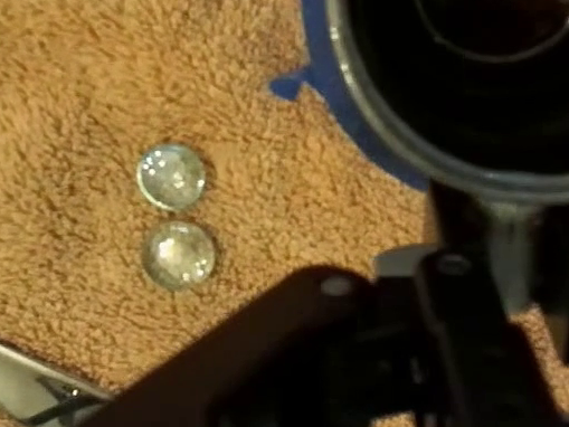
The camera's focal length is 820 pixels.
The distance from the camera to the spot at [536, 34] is 20 centimetres.
